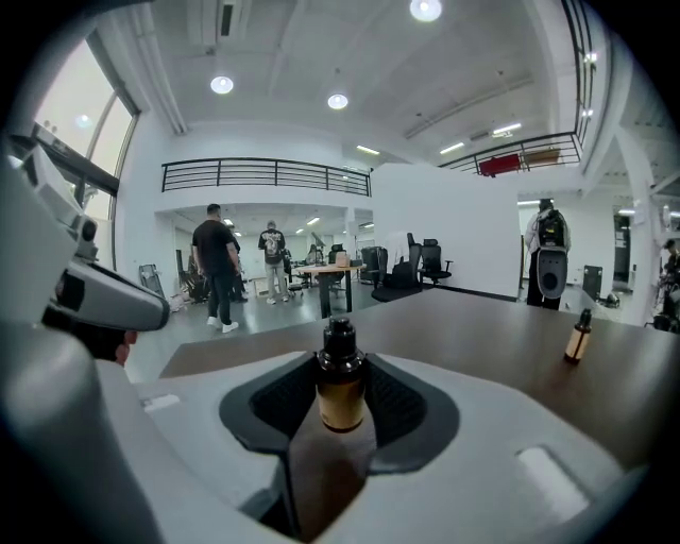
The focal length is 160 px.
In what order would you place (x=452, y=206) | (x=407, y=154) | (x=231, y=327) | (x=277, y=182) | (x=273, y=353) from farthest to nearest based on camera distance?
(x=407, y=154), (x=277, y=182), (x=452, y=206), (x=231, y=327), (x=273, y=353)

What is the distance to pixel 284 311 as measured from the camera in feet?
9.08

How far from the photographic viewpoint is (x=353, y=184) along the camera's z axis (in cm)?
504.7

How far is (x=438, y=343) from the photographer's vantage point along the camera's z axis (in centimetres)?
23.2

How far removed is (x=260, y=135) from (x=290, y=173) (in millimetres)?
1541

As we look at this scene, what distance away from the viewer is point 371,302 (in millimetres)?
2981

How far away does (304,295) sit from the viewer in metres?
3.78

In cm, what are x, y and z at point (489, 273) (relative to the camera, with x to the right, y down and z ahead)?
(280.1, -6.3, 243.8)

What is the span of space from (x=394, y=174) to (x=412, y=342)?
487.2cm

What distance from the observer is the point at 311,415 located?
12.6cm

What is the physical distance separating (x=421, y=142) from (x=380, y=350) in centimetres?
880.8

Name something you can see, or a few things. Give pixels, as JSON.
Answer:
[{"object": "amber bottle", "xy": [341, 385]}]

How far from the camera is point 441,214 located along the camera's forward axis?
3.08 meters

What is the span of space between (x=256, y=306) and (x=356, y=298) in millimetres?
2109

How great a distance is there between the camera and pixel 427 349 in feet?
0.73

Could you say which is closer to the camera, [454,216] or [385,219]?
[454,216]

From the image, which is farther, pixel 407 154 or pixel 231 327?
pixel 407 154

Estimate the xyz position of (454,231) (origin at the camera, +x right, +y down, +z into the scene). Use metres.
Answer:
(2.346, -0.962, 2.913)
